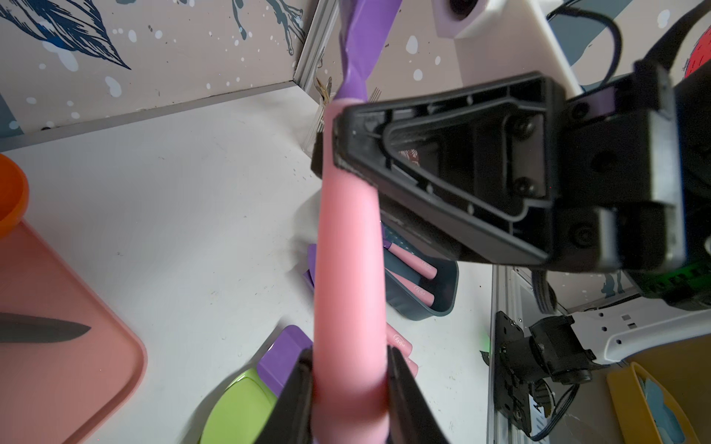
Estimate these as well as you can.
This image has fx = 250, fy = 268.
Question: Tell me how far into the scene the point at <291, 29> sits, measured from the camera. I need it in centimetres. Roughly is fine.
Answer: 64 cm

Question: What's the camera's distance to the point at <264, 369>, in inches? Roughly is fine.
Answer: 10 in

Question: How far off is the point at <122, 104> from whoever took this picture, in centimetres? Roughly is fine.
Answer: 40 cm

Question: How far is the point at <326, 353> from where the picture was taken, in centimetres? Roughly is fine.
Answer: 7 cm

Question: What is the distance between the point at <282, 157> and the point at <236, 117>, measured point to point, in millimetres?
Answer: 118 mm

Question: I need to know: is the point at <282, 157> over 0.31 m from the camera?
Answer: yes

